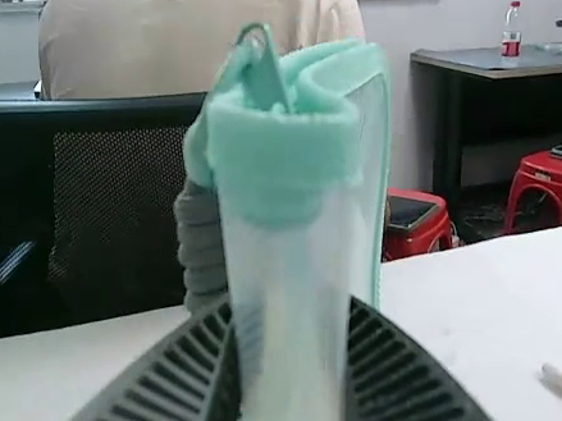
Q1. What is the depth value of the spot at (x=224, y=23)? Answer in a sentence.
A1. From the viewpoint of this photo, the spot at (x=224, y=23) is 70.6 cm away.

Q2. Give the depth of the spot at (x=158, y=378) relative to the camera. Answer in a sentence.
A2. The camera is separated from the spot at (x=158, y=378) by 9.8 cm.

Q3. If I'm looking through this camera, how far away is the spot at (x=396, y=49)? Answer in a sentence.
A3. Along the camera's viewing axis, the spot at (x=396, y=49) is 252.7 cm out.

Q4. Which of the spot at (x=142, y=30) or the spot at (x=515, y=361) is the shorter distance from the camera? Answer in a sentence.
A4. When the spot at (x=142, y=30) and the spot at (x=515, y=361) are compared by distance to the camera, the closer is the spot at (x=515, y=361).

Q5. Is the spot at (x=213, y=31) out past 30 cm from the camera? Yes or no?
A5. Yes

